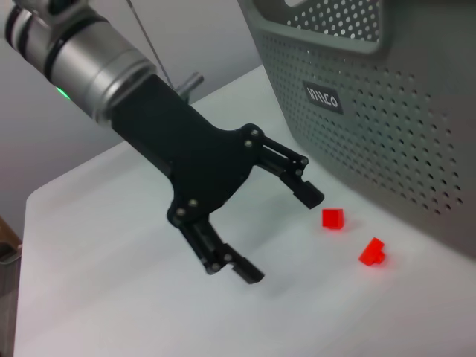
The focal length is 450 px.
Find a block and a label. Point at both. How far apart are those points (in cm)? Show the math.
Block: at (332, 216), depth ≈ 38.6 cm
Label: at (324, 97), depth ≈ 35.6 cm
Gap across the image ≈ 9.7 cm
Depth gap = 38.6 - 35.6 = 3.0 cm
Total distance = √(gap across the image² + depth gap²) = √(9.7² + 3.0²) = 10.2 cm
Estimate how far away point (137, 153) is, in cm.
68.8
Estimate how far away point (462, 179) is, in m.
0.262
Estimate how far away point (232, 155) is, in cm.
30.5
